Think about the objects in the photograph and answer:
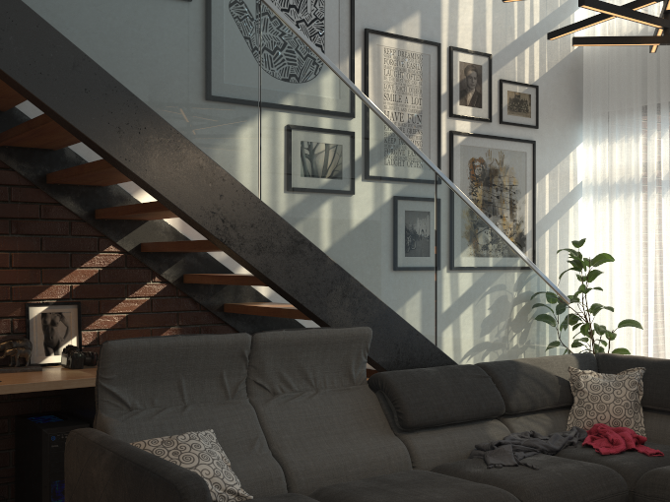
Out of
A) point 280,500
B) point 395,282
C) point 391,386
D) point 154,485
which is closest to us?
point 154,485

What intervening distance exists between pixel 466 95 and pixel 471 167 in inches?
20.3

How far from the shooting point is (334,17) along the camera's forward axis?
18.4ft

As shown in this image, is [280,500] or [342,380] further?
[342,380]

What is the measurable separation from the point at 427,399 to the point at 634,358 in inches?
54.9

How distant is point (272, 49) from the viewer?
4.02 m

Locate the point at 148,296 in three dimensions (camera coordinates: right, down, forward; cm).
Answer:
(-103, 25, 491)

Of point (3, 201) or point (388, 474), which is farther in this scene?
point (3, 201)

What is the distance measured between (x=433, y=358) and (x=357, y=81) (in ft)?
6.89

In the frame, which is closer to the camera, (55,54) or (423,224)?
(55,54)

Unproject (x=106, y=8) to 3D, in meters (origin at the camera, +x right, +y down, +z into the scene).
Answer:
(-0.92, -0.98, 3.59)

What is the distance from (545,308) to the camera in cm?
503

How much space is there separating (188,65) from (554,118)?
3.82 meters

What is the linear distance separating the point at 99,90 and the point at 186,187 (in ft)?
1.71

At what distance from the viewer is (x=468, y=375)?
4277 millimetres

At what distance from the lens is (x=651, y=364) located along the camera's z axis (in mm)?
4567

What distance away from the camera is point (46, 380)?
4.02m

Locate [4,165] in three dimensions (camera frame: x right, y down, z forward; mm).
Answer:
(-1655, -427, 4486)

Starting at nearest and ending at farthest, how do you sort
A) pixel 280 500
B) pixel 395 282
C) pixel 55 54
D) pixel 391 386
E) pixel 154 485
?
pixel 154 485 → pixel 280 500 → pixel 55 54 → pixel 391 386 → pixel 395 282

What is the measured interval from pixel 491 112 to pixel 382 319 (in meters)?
2.63

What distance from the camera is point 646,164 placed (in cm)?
649

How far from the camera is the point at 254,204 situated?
3906 mm

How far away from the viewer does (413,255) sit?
447 centimetres
